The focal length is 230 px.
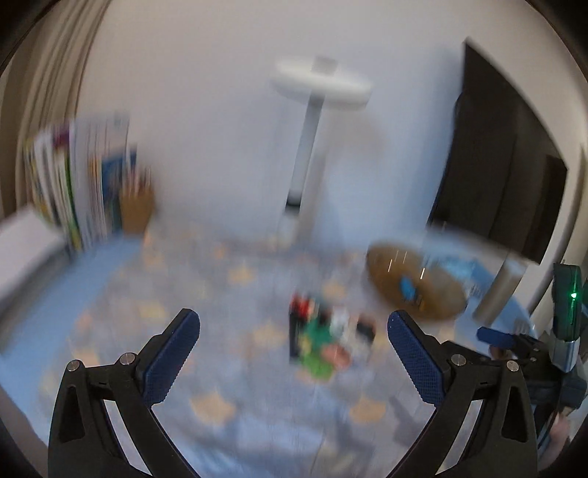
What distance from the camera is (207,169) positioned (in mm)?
493

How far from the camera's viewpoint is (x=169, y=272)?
0.389m

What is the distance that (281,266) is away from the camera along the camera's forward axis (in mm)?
457

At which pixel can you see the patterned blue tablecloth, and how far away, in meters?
(110, 294), 0.292 meters

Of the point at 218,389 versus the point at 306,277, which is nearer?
the point at 218,389

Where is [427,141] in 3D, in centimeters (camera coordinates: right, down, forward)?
(36.3, -27.7, 47.7)

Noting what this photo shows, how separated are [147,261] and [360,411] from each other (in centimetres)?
45.8

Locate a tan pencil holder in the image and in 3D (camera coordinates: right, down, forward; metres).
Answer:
[138, 210], at (-0.356, -0.082, 0.433)

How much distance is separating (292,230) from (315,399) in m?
0.339

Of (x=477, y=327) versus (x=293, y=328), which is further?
(x=477, y=327)

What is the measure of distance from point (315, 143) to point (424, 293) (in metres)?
0.452

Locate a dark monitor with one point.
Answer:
[504,166]

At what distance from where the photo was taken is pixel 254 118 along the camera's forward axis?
0.446 m

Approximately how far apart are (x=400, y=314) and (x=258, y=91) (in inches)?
20.00

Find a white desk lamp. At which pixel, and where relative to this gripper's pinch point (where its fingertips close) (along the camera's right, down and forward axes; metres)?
(312, 121), offset (0.041, -0.269, 0.251)

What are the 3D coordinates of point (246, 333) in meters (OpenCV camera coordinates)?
(-0.066, 0.130, 0.312)

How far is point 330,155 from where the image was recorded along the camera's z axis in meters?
0.497

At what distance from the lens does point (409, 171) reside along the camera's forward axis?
0.519 m

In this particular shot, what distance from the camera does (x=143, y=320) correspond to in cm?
27.5

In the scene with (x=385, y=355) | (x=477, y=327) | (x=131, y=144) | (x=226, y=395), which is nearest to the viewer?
(x=226, y=395)

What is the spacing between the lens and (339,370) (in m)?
0.281
